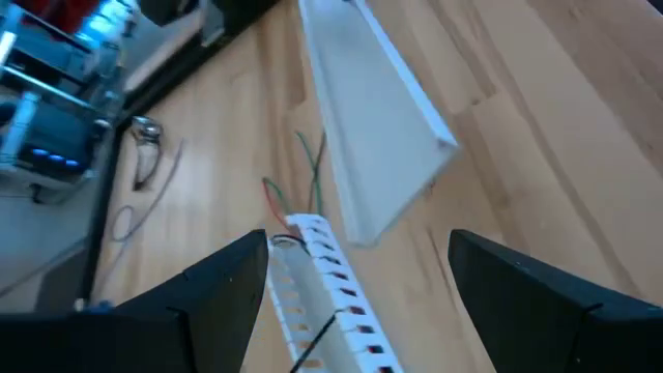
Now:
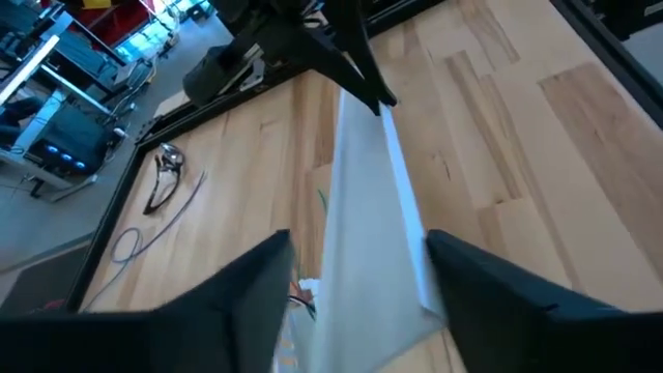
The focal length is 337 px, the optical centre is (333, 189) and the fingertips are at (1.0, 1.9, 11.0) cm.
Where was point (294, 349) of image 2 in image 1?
[294, 283]
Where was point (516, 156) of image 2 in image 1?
[488, 53]
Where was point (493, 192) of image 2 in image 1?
[468, 94]
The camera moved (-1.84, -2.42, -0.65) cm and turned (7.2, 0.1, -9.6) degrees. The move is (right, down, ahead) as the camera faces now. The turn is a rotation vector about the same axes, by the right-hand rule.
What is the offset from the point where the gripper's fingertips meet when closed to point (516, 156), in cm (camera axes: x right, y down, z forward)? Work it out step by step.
Match in image 1: (488, 53)
Lens distortion: small
Without the rotation = (488, 53) rotated by (-7.2, -0.1, 9.6) degrees = (498, 126)
Shift in y = 126 - 156 = -30 px
Pixels from centre = 126 - 189 = -63 px
Depth = (focal length × move down - pixels from centre × move ahead) / shift = (337 × (-2.42) - (-63) × (-0.65)) / (-30) = (-815.54 - 40.95) / (-30) = -856.49 / (-30) = 28.5 cm
Right of the camera ≈ 15.6 cm
Down from the camera ≈ -2.8 cm
Offset = (right, down, depth) - fingertips = (15.6, -2.8, 28.5) - (1.0, 1.9, 11.0) = (14.6, -4.7, 17.5) cm
Would closing now pinch that exact spot? no
